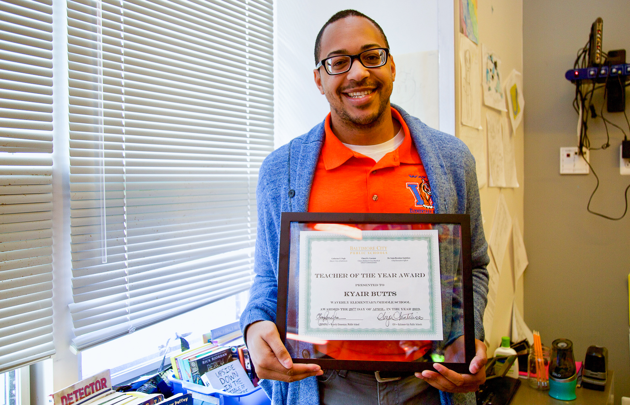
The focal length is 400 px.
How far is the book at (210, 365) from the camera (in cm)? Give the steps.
Endpoints: (191, 374), (233, 359)
Real size: about 14.8 cm
Size in pixels = sqrt((233 - 191)^2 + (374 - 359)^2) = 45 px
Distance from the camera = focal length * real size / size in pixels = 400 * 14.8 / 45 = 131.6 cm
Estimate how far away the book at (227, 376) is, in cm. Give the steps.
Endpoints: (204, 384), (243, 367)
Real size: about 14.1 cm
Size in pixels = sqrt((243 - 204)^2 + (384 - 367)^2) = 43 px
Distance from the camera = focal length * real size / size in pixels = 400 * 14.1 / 43 = 131.2 cm
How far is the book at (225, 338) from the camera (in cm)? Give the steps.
Endpoints: (212, 343), (241, 332)
Real size: about 12.5 cm
Size in pixels = sqrt((241 - 212)^2 + (343 - 332)^2) = 31 px
Distance from the camera = focal length * real size / size in pixels = 400 * 12.5 / 31 = 161.3 cm
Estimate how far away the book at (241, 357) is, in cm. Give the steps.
Endpoints: (244, 345), (244, 369)
Real size: about 8.9 cm
Size in pixels = 369 - 345 = 24 px
Distance from the camera = focal length * real size / size in pixels = 400 * 8.9 / 24 = 148.3 cm
